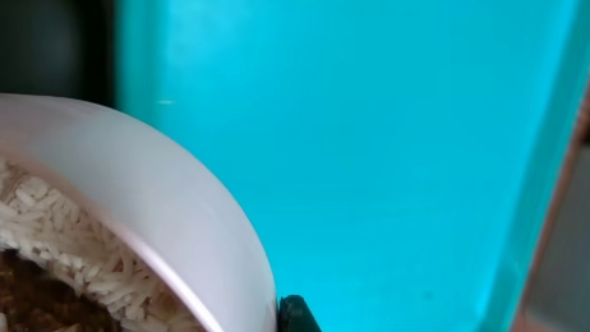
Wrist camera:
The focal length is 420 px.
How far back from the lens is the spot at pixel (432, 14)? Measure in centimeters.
About 23.2 cm

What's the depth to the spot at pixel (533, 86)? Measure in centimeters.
About 29.2 cm

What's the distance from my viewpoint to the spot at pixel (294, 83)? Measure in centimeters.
About 20.6 cm

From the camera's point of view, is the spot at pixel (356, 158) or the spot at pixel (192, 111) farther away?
The spot at pixel (356, 158)

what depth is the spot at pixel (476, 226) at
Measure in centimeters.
About 31.3 cm

